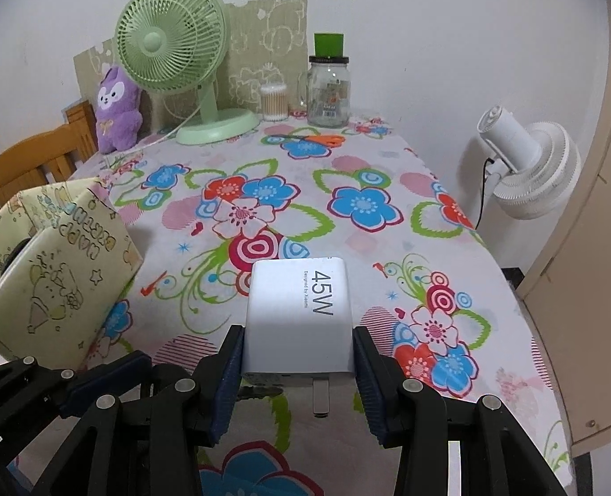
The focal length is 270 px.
<question>How far is the spot at pixel (427, 257) from the green fan seen at (172, 48) (centimetres)? Round it.</question>
<answer>44</answer>
<question>What depth would a depth sensor at the camera report for the spot at pixel (90, 340) (centimetres)? Round it.</question>
<answer>16</answer>
<question>How far is the spot at pixel (454, 310) from the spot at pixel (128, 323) (centimetres)? Round it.</question>
<answer>26</answer>
<question>If you stretched a string from the spot at pixel (90, 340) straight to the spot at pixel (380, 357), how long would it be (centimetres)? Round it.</question>
<answer>21</answer>
